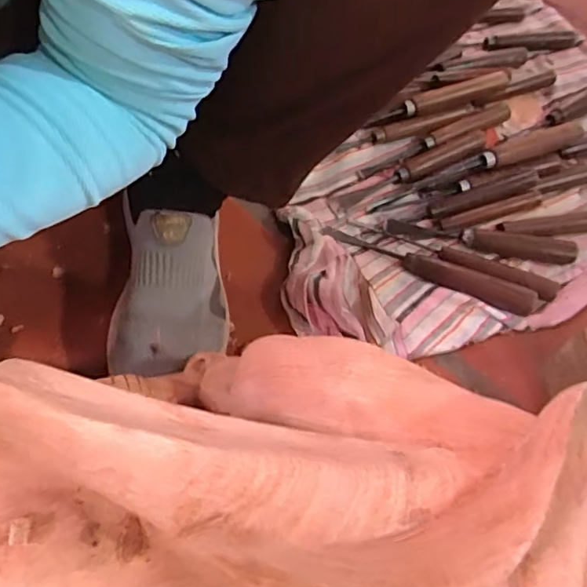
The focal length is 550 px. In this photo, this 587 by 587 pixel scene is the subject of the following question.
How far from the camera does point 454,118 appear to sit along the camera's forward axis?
0.574 m

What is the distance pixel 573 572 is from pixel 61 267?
416mm

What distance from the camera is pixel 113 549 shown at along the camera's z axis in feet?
0.593

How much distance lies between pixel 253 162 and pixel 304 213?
0.156 meters

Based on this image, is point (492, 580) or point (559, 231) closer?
point (492, 580)

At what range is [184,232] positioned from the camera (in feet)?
1.271

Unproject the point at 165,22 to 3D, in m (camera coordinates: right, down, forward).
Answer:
(-0.044, -0.094, 0.189)

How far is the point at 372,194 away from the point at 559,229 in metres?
0.186

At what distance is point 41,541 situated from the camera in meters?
0.182

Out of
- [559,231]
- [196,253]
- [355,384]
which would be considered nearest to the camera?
[355,384]

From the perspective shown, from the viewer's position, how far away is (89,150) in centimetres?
21.4

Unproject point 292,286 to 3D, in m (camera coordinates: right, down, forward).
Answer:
(-0.001, -0.006, 0.452)

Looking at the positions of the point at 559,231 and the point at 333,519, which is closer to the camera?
the point at 333,519

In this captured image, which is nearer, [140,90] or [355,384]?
[140,90]

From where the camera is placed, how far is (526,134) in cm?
61.2

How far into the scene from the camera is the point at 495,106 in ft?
1.943

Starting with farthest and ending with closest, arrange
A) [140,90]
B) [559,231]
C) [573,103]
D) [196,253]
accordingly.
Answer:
[573,103] > [559,231] > [196,253] > [140,90]

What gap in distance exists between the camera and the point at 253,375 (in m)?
0.300

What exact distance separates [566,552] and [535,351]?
27.0 cm

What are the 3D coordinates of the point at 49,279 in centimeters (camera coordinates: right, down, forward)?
(-20.6, -1.2, 46.1)

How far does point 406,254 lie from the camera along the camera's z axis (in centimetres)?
49.3

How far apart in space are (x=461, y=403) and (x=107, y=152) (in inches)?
7.96

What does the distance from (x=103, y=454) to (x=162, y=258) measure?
0.762 feet
